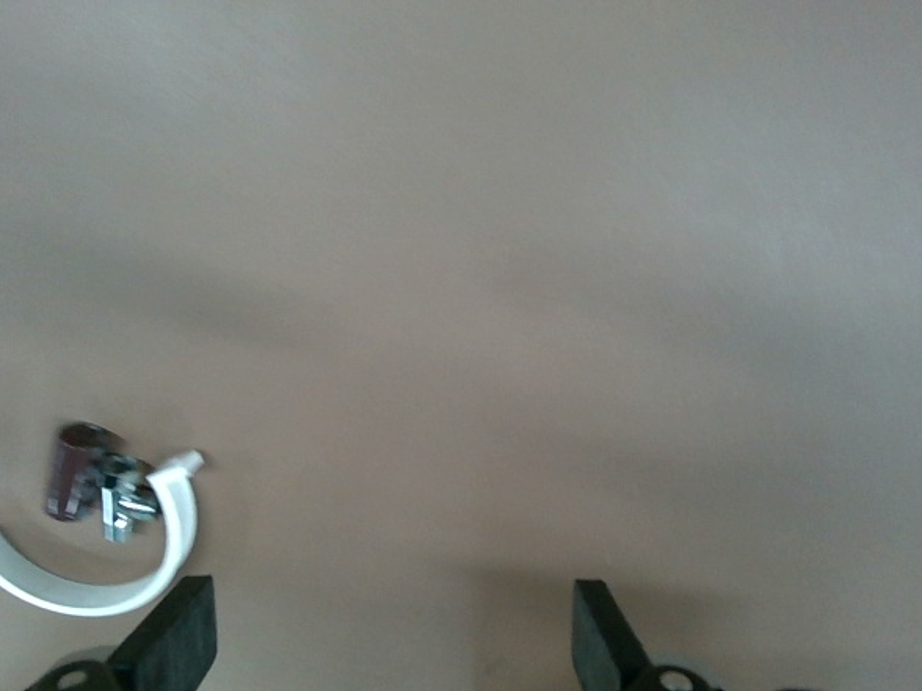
In this image, the small dark clip at <83, 470> sits on the gripper's left.
In the gripper's forward direction, the gap from the tips to the small dark clip at <83, 470> measures 22.2cm.
